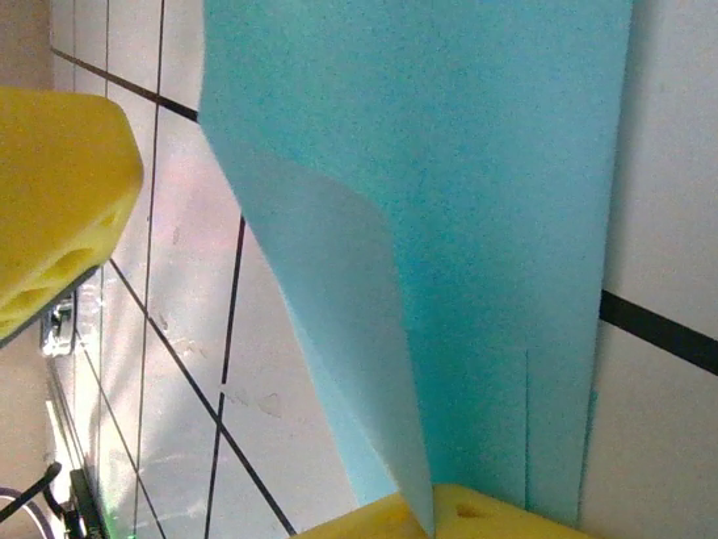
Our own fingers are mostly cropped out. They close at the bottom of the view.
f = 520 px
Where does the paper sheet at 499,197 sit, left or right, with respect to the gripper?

right

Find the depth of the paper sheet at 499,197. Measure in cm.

8.1

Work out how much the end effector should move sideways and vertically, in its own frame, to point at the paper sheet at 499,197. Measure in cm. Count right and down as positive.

[1.0, -5.3]

